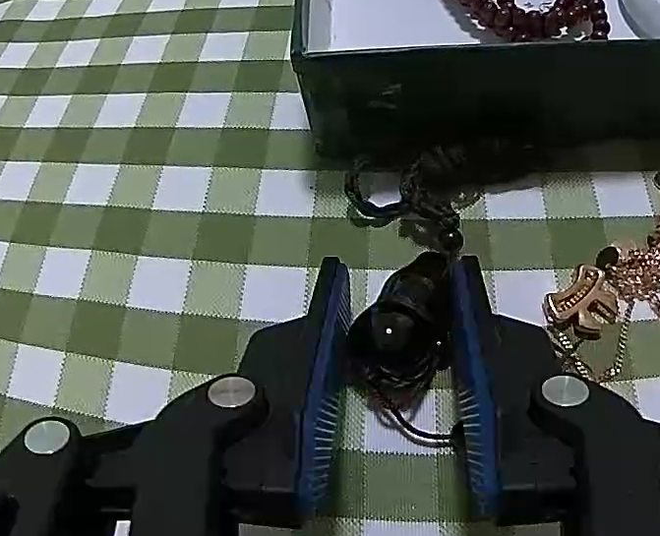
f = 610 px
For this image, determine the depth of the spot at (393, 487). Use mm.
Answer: 117
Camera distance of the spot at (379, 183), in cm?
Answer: 15.4
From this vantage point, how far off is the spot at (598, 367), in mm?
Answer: 123
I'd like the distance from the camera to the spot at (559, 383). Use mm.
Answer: 78
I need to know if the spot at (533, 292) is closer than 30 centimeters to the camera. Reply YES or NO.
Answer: YES
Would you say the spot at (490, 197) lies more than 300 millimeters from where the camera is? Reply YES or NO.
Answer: NO
